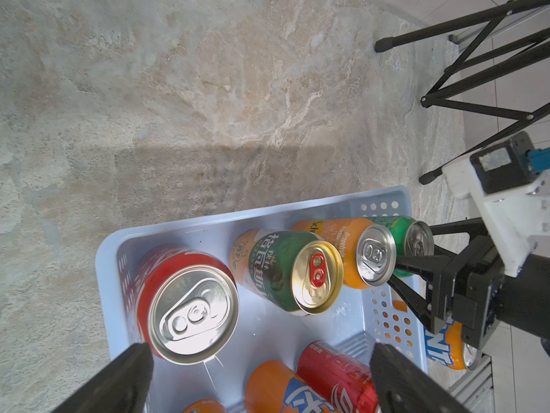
How far away from the viewer does the spot at (329, 262) sit (centimeters)? No need to be exact. Answer: 19 centimetres.
Is the spot at (362, 287) set back farther from the camera than the spot at (204, 116)? Yes or no? Answer: No.
Which one's further back, the spot at (342, 292) or the spot at (427, 324)? Answer: The spot at (342, 292).
Give me the range from the camera to the spot at (281, 22). Use centimeters. No need to be exact. Answer: 32 centimetres.
